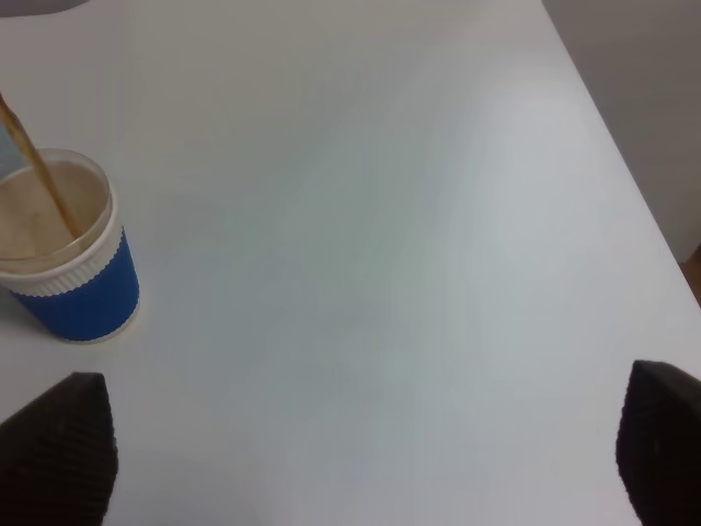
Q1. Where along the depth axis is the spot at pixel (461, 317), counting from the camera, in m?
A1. 0.413 meters

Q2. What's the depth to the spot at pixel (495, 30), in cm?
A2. 59.8 centimeters

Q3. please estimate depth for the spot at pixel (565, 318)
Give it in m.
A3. 0.414 meters

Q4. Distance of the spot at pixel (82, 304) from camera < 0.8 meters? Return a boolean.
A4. True

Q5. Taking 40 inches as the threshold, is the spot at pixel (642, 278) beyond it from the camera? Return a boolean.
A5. False

